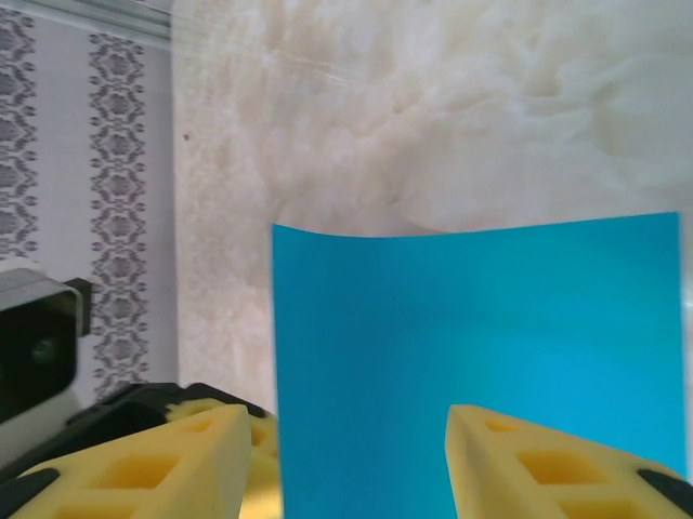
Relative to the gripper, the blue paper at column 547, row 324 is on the right.
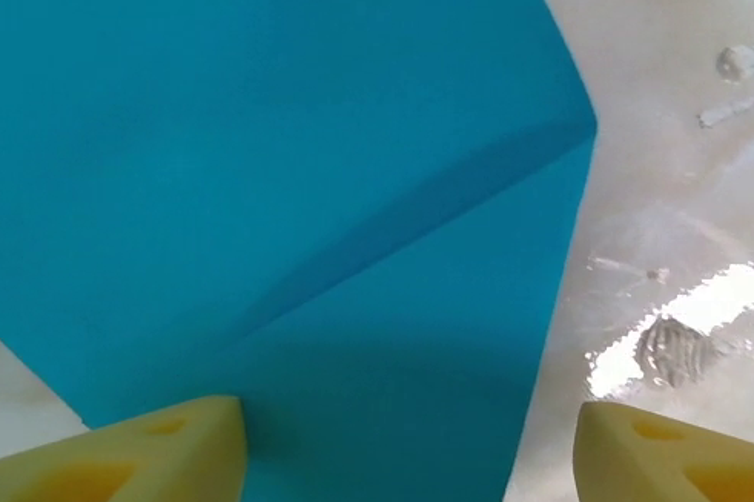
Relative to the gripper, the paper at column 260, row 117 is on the left.
